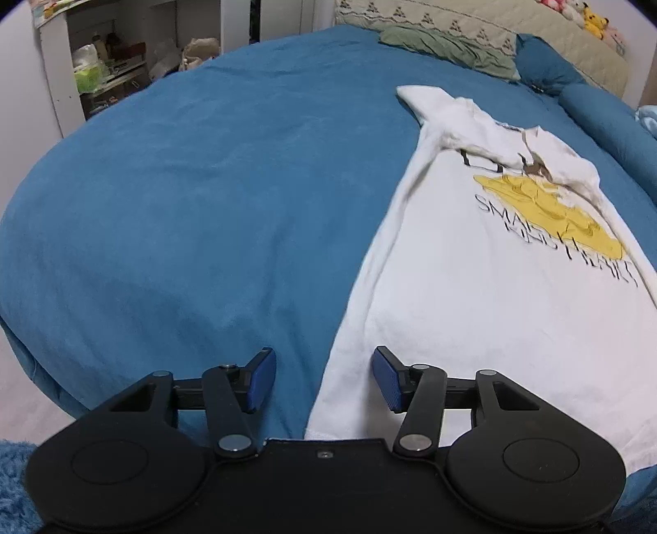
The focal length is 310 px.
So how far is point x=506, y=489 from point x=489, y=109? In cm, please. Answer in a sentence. The direct distance between point x=506, y=489 and point x=489, y=109 works out to 76.6 centimetres.
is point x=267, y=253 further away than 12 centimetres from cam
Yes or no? Yes.
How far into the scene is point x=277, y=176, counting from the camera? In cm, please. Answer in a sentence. The distance from the camera to point x=277, y=176 comes out to 26.9 centimetres.
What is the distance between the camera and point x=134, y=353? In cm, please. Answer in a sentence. In camera coordinates, point x=134, y=353 has a depth of 15.9 centimetres.
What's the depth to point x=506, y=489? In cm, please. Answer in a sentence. Point x=506, y=489 appears at a camera distance of 4.1 centimetres.
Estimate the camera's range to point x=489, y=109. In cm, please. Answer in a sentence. In camera coordinates, point x=489, y=109 has a depth of 55.2 centimetres.
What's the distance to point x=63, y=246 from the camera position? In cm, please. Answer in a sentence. Point x=63, y=246 is at a depth of 18.5 centimetres.
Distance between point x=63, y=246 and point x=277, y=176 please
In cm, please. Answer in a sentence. Point x=277, y=176 lies at a distance from point x=63, y=246 of about 20.5 centimetres.
